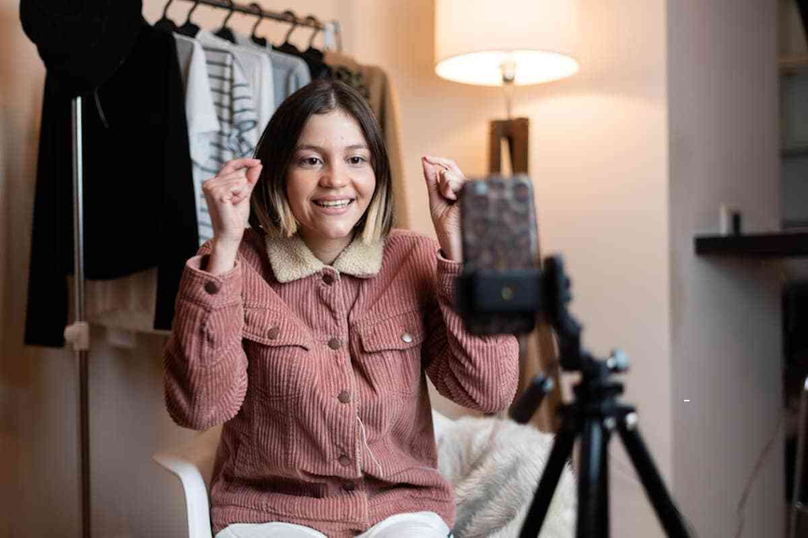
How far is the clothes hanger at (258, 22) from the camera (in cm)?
222.1
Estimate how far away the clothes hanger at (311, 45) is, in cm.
229.5
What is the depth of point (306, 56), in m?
2.266
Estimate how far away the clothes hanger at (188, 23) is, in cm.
206.1
